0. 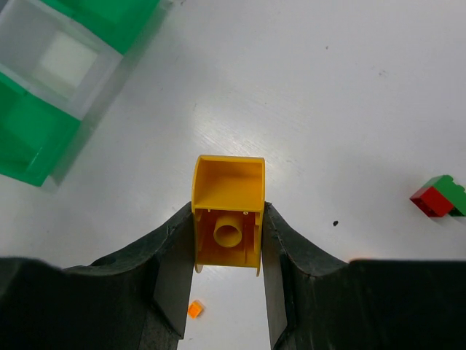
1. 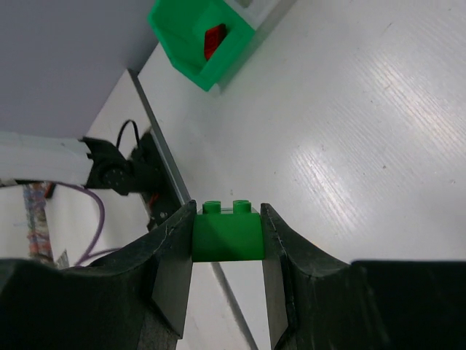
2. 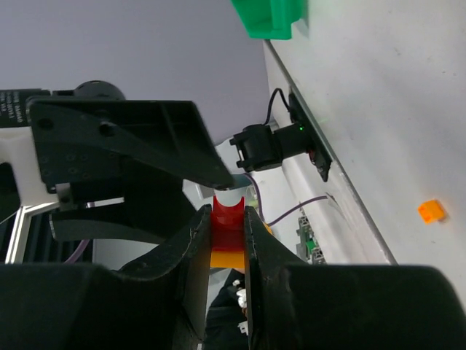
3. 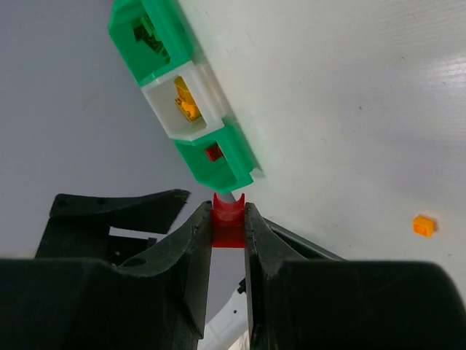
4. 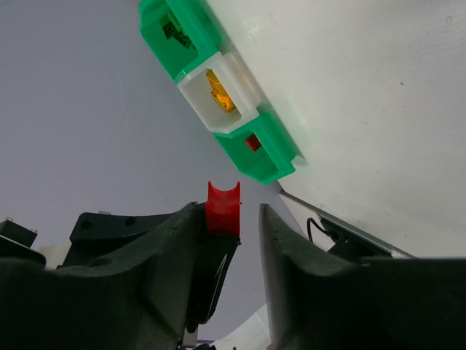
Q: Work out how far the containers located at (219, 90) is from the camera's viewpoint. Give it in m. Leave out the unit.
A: 0.504
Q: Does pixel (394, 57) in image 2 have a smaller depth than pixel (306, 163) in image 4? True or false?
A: True
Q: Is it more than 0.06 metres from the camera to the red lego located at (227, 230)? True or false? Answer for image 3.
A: True
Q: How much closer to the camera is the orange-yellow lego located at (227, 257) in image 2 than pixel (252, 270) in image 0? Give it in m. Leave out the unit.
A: 0.246
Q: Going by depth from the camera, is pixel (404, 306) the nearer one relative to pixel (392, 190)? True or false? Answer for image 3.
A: True
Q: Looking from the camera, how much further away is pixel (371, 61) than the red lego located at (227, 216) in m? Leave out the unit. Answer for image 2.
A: 0.141
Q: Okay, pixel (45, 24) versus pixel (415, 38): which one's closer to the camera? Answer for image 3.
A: pixel (415, 38)
